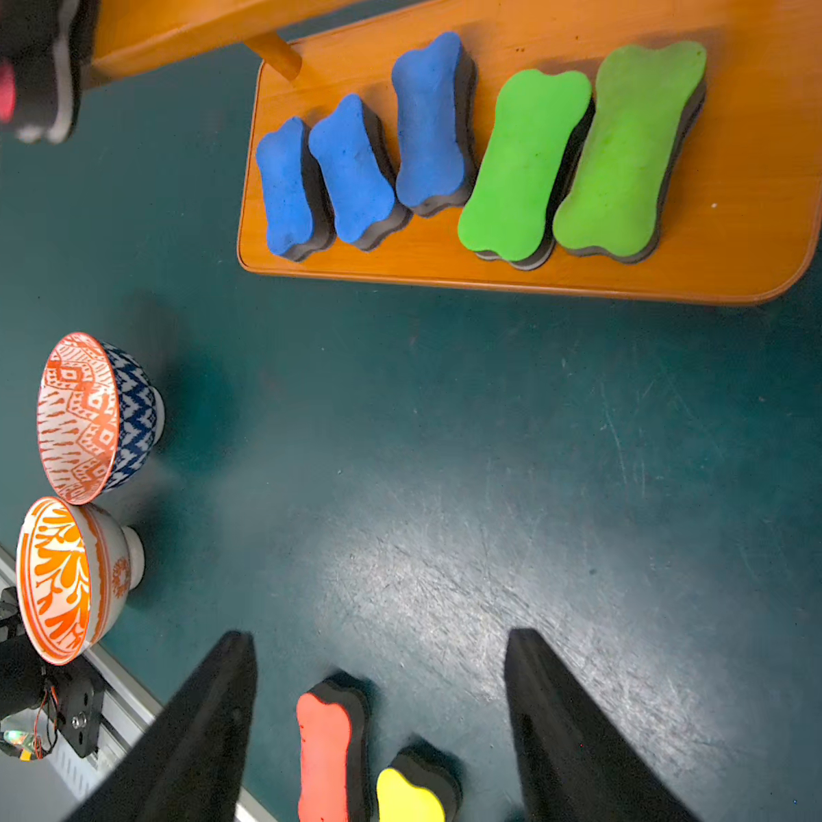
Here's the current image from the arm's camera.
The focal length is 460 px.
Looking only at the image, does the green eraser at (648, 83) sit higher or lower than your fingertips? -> The green eraser at (648, 83) is higher in the image.
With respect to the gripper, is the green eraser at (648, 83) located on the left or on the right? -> Right, no doubt.
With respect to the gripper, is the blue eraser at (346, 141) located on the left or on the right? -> Left, no doubt.
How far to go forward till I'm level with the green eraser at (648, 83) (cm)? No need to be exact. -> Around 14 centimetres to go.
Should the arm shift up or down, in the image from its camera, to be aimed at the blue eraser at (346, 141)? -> Move the hand up.
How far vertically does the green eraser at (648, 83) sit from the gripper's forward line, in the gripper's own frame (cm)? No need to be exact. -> Go 11 centimetres up.
